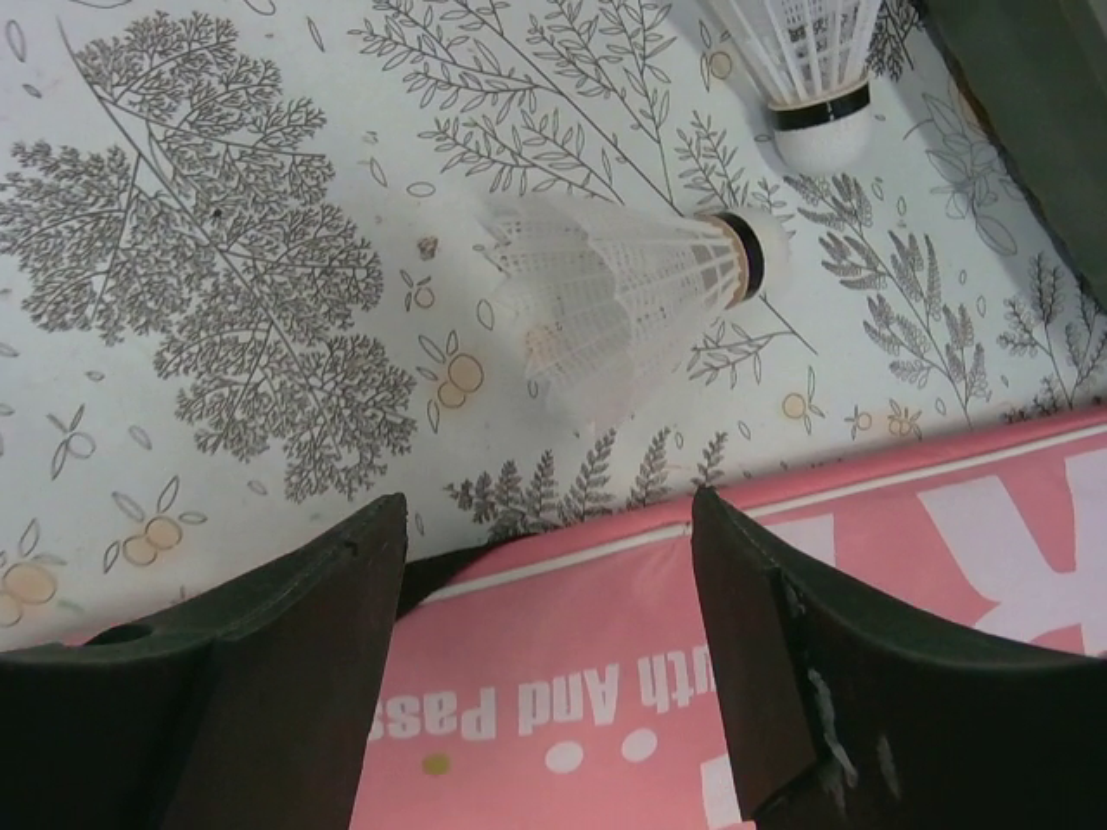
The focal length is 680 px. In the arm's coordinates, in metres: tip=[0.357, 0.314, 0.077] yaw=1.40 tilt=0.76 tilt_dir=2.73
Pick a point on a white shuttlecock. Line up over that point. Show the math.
White shuttlecock: pixel (805, 47)
Where the gripper would land: (508, 459)
Gap right in the image ≈ 0.073 m
Gap up in the image ≈ 0.111 m
Image right, in the arm's axes = (cos(yaw), sin(yaw)) = (cos(1.40), sin(1.40)) = (0.170, 0.985)
Image up, in the arm's axes = (-sin(yaw), cos(yaw)) = (-0.985, 0.170)
Move = gap right × image right + gap up × image up = 0.073 × (0.170, 0.985) + 0.111 × (-0.985, 0.170) = (-0.097, 0.091) m
Target = tip + move = (0.357, 0.314) + (-0.097, 0.091) = (0.260, 0.405) m
Length of the move = √((-0.097)² + 0.091²) = 0.133 m
Lined up to begin with (within 0.02 m)? 0.133 ≥ 0.02, so no
